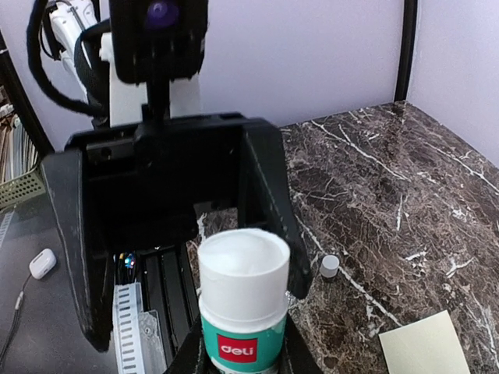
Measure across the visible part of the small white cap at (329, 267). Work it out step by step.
True span ≈ 3.3 cm
Opposite edges: (326, 278), (333, 254)
Span in the image = √((333 − 326)² + (278 − 254)²) = 25 px
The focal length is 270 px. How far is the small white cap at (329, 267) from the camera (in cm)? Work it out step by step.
Distance from the camera = focal length × true span / span in the image = 270 × 3.3 / 25 = 35.6 cm
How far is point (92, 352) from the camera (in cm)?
27.9
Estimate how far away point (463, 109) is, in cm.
51.5
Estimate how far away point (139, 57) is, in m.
0.093
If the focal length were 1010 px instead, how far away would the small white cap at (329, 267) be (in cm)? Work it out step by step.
Distance from the camera = focal length × true span / span in the image = 1010 × 3.3 / 25 = 133.3 cm
